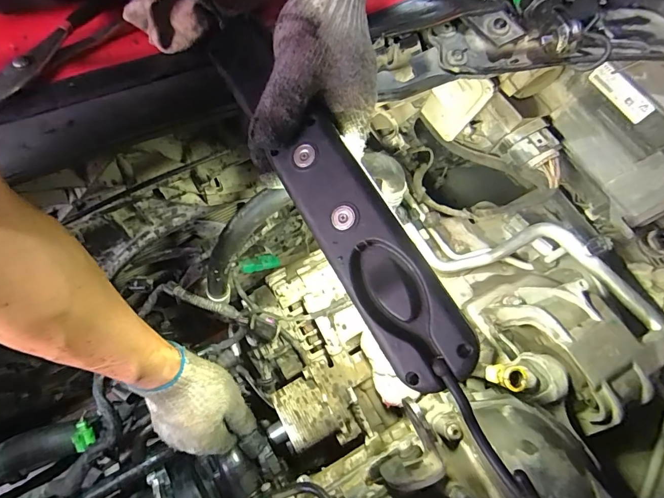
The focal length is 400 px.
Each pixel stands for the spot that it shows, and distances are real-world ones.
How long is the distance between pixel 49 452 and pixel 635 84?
75.0cm

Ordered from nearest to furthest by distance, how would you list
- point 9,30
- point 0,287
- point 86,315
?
point 0,287 → point 86,315 → point 9,30

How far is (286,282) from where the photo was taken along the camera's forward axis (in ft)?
1.634

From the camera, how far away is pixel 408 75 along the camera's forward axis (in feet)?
1.290

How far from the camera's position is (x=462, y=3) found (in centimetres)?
38.3

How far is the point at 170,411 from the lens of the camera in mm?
379

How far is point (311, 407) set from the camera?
1.483 feet

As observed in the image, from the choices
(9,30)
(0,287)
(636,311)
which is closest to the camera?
(0,287)

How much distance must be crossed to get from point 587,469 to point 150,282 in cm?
48.2

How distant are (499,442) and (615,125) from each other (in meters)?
0.344

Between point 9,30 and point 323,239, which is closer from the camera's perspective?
point 323,239

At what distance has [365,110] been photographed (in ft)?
0.885

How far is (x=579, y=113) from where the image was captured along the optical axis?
0.451m

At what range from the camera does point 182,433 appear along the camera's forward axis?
0.384m

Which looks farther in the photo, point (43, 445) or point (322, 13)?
point (43, 445)

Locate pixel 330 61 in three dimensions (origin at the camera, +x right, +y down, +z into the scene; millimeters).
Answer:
(-1, -118, 247)

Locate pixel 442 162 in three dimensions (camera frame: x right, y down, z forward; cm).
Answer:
(23.8, -19.0, 88.0)

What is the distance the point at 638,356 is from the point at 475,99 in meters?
0.299

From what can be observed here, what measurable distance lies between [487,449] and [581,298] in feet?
0.898

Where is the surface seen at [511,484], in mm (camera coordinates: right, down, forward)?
(90, 119, 211)

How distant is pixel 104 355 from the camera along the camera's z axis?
0.297 m

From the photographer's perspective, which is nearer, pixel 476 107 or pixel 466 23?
pixel 466 23

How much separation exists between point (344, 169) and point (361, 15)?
0.368 feet
